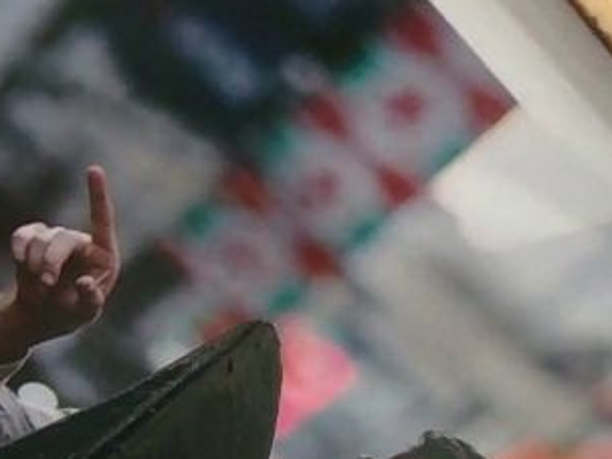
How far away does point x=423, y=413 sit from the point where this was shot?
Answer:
Approximately 171mm.
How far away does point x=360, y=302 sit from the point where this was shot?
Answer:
Approximately 165mm.
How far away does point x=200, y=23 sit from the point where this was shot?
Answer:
Approximately 151mm.
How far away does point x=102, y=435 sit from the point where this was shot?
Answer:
Approximately 103mm.
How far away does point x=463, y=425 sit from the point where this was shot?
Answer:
Approximately 170mm.
